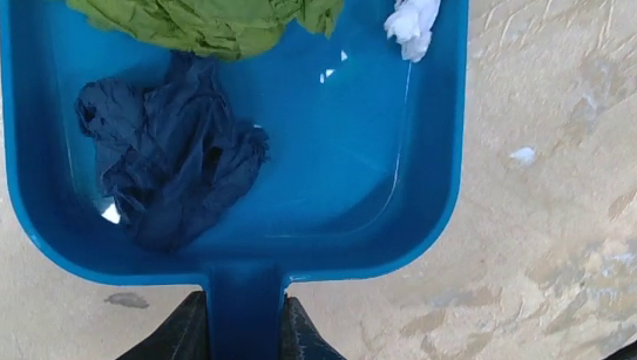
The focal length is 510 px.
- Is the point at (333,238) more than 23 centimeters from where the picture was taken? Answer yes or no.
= no
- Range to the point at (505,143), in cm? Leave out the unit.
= 18.5
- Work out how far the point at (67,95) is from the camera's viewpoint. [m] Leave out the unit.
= 0.137
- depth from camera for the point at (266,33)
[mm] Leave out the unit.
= 135
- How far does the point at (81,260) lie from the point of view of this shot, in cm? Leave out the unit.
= 12.2
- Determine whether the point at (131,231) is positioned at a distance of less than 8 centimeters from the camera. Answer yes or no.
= no
